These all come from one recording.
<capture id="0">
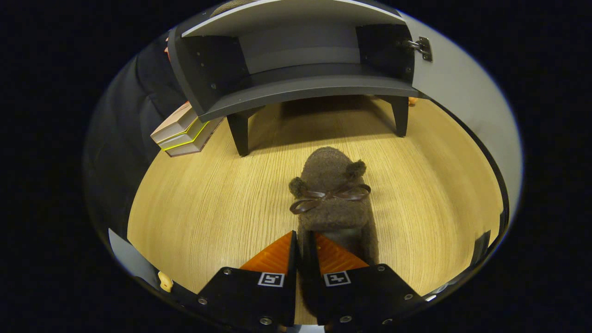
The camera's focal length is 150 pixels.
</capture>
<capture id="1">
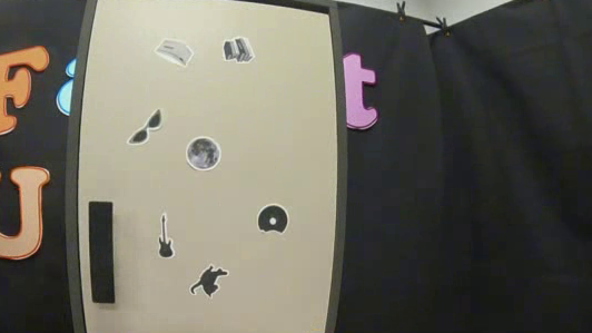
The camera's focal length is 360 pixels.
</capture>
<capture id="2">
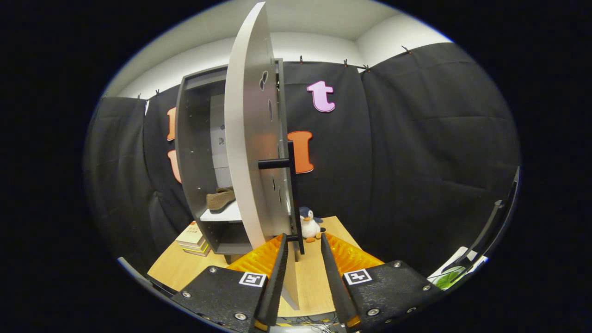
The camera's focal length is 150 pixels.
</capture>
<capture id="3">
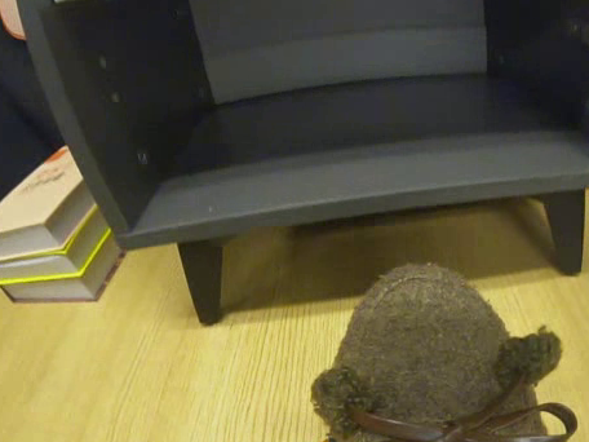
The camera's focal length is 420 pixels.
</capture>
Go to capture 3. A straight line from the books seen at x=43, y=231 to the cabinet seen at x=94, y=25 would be 115 mm long.
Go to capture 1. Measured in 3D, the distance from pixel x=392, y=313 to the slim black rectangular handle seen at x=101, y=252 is 1150 mm.
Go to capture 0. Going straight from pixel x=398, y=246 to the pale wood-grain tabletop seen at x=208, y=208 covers 145 mm.
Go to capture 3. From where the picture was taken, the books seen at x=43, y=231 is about 184 mm away.
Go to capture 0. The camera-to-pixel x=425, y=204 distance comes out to 81 mm.
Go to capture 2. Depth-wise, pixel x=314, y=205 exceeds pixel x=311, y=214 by 494 mm.
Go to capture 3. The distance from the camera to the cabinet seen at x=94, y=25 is 125 mm.
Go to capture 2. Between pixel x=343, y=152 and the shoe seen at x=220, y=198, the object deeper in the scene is pixel x=343, y=152.
